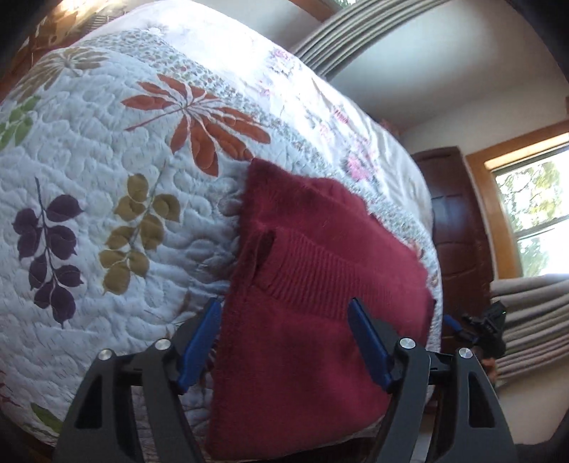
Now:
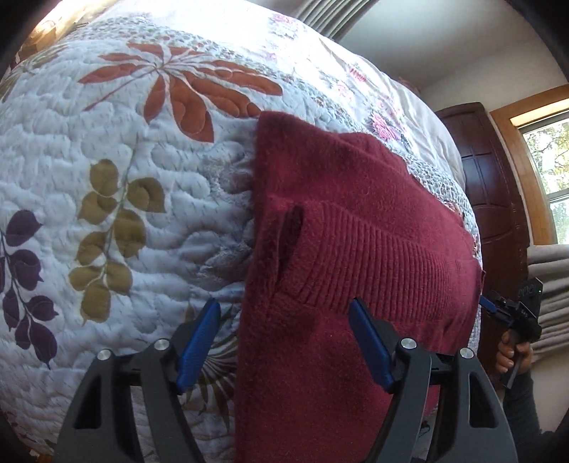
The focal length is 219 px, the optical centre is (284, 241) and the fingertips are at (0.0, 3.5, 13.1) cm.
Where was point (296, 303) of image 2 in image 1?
[265, 294]
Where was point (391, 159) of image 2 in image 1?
[350, 201]
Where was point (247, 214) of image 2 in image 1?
[234, 232]
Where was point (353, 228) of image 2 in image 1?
[310, 250]
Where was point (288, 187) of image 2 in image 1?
[265, 216]
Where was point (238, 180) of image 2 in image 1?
[231, 206]
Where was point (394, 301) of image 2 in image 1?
[336, 308]
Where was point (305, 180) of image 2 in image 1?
[278, 212]
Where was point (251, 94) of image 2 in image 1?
[247, 141]
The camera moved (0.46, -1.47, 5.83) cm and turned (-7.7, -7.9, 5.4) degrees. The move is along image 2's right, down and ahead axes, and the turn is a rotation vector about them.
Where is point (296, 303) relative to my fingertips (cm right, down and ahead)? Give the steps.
Match in image 1: (265, 294)
Lens distortion: small
With the camera's turn undone = (265, 294) rotated by (7.7, 7.9, -5.4) degrees = (299, 264)
Parallax in y = 264 - 303 = -39 px
Pixels from centre = 264 - 241 = 23 px
Depth = (focal length * move down - pixels from centre * move ahead) / parallax = (219 * (-1.47) - 23 * 5.83) / (-39) = (-321.93 - 134.09) / (-39) = -456.02 / (-39) = 11.7 cm
Right of the camera = (x - centre x) * depth / focal length = (296 - 284) * 11.7 / 219 = 0.6 cm
Down from the camera = (y - centre y) * depth / focal length = (303 - 241) * 11.7 / 219 = 3.3 cm
Offset = (right, down, depth) - fingertips = (0.6, 3.3, 11.7) - (0.0, 3.5, 13.1) = (0.6, -0.2, -1.4) cm
Would closing now pinch that exact spot? yes
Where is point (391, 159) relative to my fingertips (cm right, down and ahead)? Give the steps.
Match in image 1: (350, 201)
Lens distortion: too large to triangulate
Depth: about 21.3 cm
Right of the camera: about 12.0 cm
Down from the camera: about -9.3 cm
Offset = (right, down, depth) - fingertips = (12.0, -9.3, 21.3) - (0.0, 3.5, 13.1) = (12.0, -12.8, 8.2) cm
Would closing now pinch that exact spot? no
